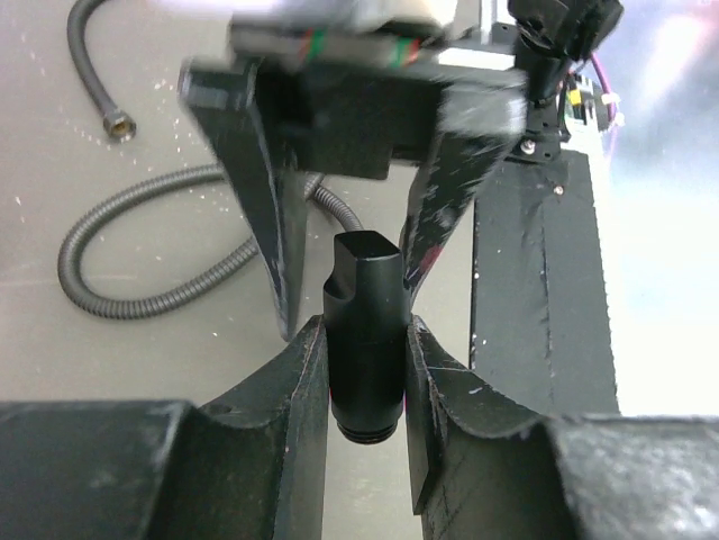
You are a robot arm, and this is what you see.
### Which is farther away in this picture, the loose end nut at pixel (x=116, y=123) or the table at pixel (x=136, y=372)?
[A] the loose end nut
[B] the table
A

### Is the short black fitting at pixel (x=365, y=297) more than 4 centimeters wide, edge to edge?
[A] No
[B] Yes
A

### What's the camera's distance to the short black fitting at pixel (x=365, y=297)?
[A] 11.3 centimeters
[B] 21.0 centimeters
A

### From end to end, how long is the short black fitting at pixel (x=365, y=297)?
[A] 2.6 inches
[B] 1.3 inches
A

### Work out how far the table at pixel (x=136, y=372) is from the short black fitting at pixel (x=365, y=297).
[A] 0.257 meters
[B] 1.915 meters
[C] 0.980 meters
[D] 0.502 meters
A

